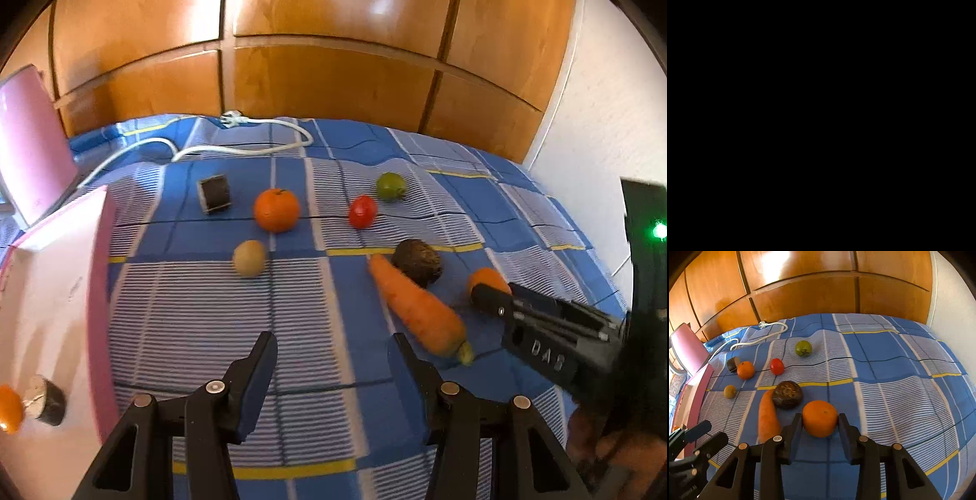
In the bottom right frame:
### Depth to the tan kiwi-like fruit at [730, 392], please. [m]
0.171

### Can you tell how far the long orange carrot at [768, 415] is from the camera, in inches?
5.0

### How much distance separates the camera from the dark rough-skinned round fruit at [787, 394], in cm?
14.5

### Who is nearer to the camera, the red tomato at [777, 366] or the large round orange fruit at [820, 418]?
large round orange fruit

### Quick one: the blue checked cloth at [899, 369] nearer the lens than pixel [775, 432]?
nope

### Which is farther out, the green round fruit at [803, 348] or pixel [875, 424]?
green round fruit at [803, 348]

